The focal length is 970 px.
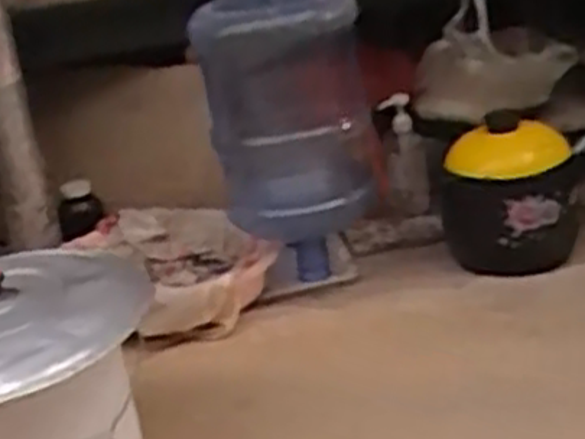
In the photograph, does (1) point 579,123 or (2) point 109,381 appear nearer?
(2) point 109,381

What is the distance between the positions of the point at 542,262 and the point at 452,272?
166 millimetres

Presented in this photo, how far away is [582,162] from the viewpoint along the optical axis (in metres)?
1.778

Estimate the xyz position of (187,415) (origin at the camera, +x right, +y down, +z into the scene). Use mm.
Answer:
(-144, 268, 1319)

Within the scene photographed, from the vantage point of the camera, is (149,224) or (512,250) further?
(149,224)

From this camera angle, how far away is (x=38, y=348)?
3.408 feet

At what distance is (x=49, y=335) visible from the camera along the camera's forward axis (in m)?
1.060

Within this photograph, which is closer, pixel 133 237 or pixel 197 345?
pixel 197 345

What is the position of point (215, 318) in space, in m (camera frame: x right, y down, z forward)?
(-0.122, 0.158, 1.544)

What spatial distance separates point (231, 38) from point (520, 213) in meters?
0.539

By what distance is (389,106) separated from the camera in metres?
1.951

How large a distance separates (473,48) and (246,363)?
81.5 cm

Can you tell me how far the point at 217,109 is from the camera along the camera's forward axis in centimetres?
156.7

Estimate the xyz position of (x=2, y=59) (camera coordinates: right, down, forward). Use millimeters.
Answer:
(-503, -276, 1704)

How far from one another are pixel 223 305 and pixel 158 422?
0.864ft

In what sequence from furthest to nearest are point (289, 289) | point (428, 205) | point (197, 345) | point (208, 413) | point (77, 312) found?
point (428, 205) > point (289, 289) > point (197, 345) > point (208, 413) > point (77, 312)

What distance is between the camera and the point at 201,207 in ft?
6.031

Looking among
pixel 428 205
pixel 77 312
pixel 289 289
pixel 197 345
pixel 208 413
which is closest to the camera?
pixel 77 312

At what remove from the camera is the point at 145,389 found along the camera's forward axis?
142.0 cm

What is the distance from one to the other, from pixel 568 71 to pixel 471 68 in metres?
0.183

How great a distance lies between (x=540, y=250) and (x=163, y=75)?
2.746 feet

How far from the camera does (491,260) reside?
1611 millimetres

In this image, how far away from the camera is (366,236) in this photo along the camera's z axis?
72.50 inches
